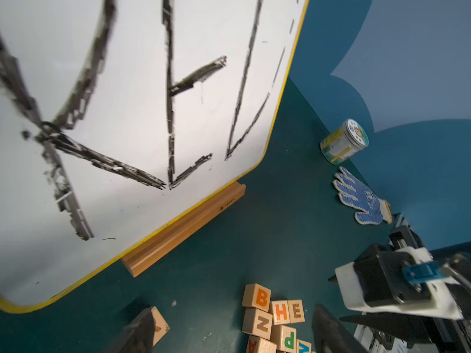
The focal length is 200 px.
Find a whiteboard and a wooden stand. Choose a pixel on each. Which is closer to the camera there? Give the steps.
Whiteboard: at (98, 137), depth: about 12.9 cm
Wooden stand: at (156, 247), depth: about 22.3 cm
Compare the depths: 12.9 < 22.3
Closer: whiteboard
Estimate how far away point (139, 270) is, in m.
0.215
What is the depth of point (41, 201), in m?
0.125
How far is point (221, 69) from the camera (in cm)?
17.2
